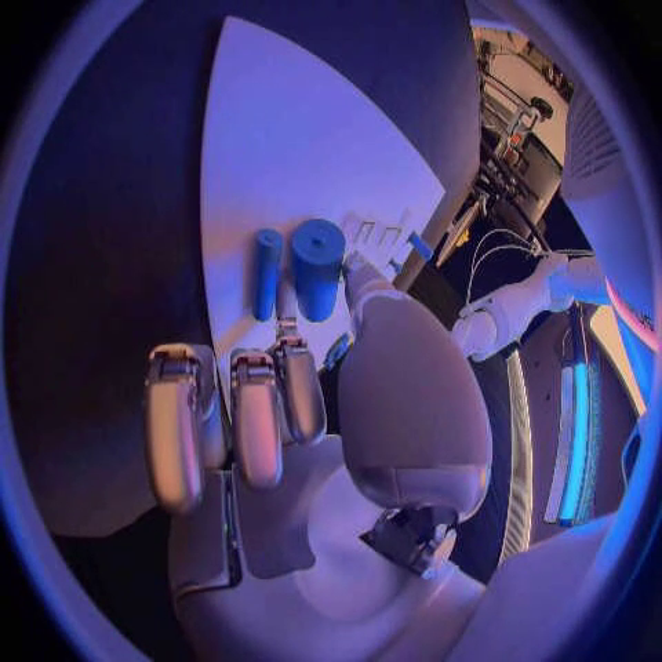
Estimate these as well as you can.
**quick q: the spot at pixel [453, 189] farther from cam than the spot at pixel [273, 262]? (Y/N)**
Y

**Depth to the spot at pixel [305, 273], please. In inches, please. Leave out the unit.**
4.5

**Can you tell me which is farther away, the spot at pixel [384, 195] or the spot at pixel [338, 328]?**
spot at pixel [338, 328]

